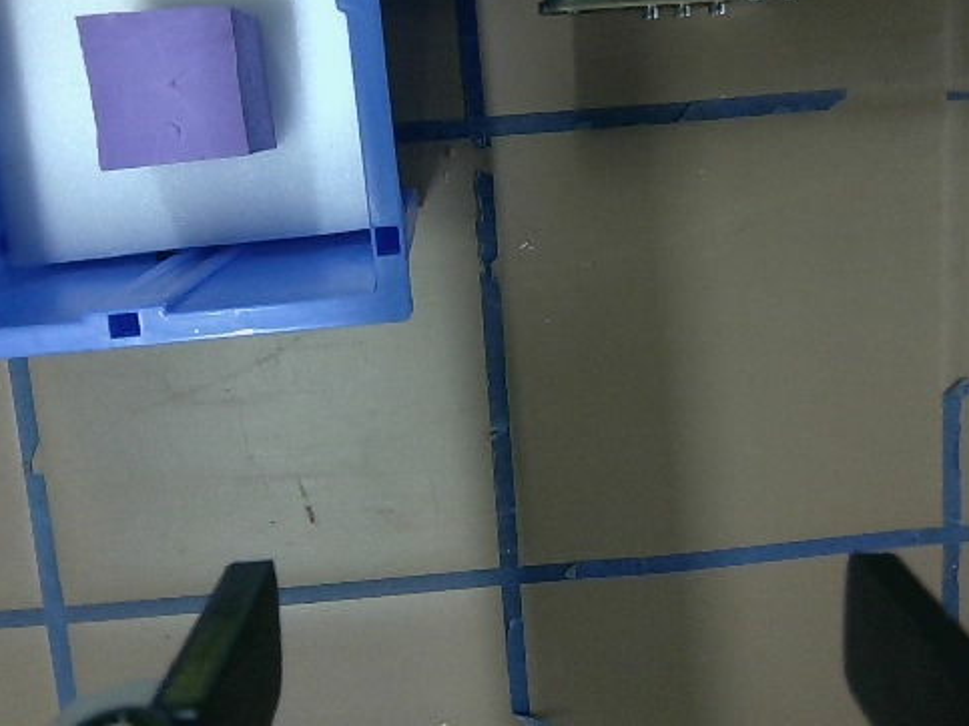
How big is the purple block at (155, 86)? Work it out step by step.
Physical span ≈ 6.8 cm
Edges: (91, 94), (262, 75)
Span in the image = √((262 − 91)² + (94 − 75)²) = 172 px
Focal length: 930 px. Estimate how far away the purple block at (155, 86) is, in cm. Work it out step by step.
Depth = focal length × physical span / span in the image = 930 × 6.8 / 172 = 36.8 cm
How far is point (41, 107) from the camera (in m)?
0.417
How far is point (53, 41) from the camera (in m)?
0.414
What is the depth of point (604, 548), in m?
0.493
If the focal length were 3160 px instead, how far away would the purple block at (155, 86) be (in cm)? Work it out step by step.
Depth = focal length × physical span / span in the image = 3160 × 6.8 / 172 = 124.9 cm
